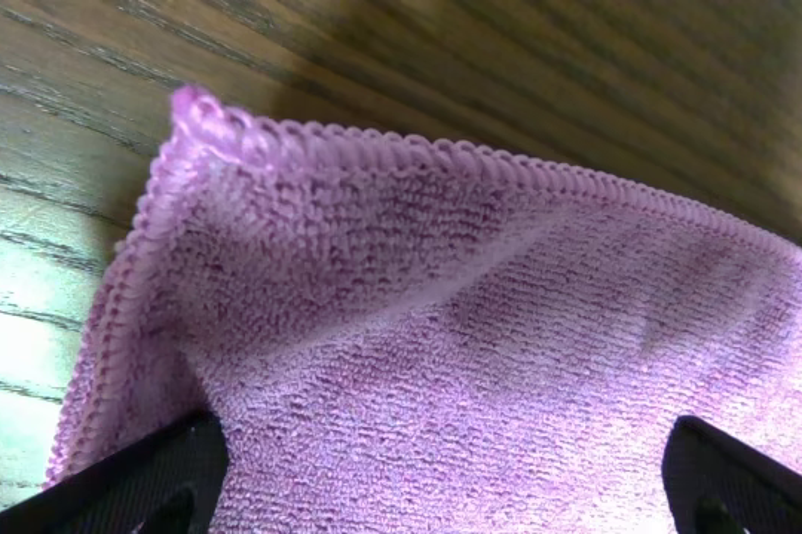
Is 4 centimetres more than the distance from the fingertips to the cloth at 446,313?
Options: No | Yes
-> Yes
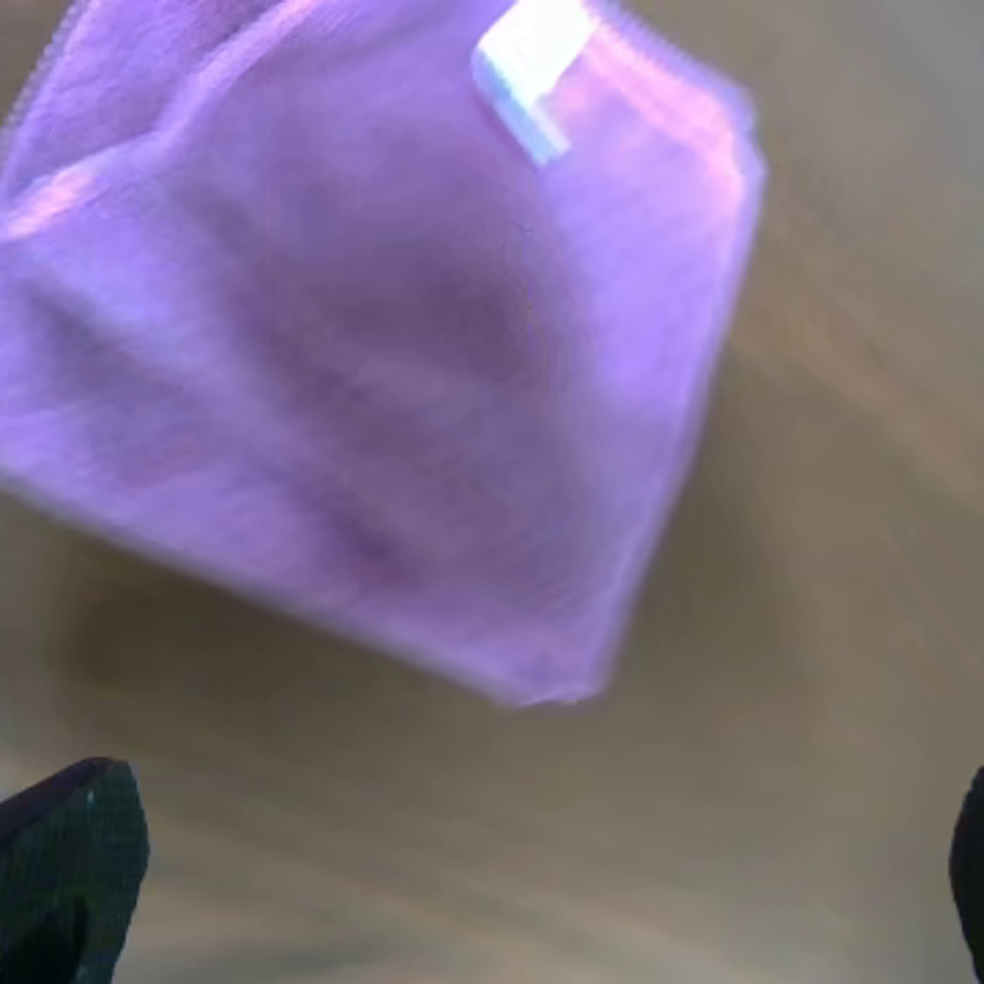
Is 7 centimetres more than the distance from the fingertips to the cloth at 310,340?
Options: Yes | No
-> No
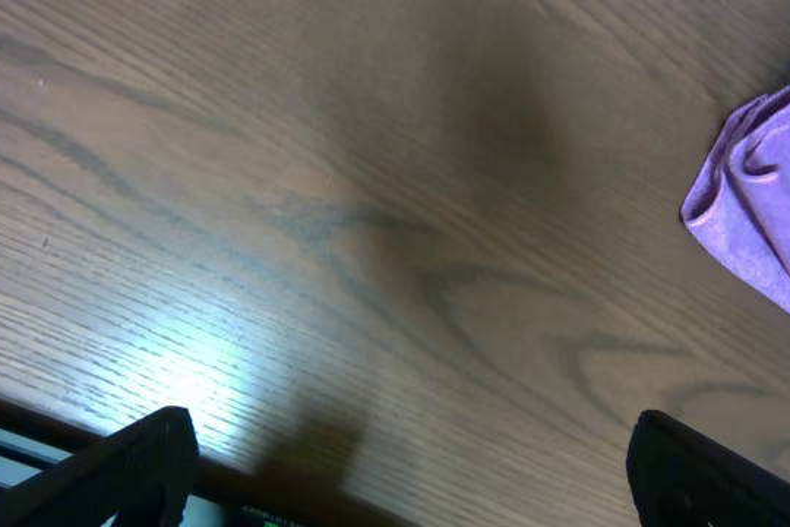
Is 67 centimetres more than the distance from the fingertips to the cloth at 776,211?
Options: Yes | No
-> Yes
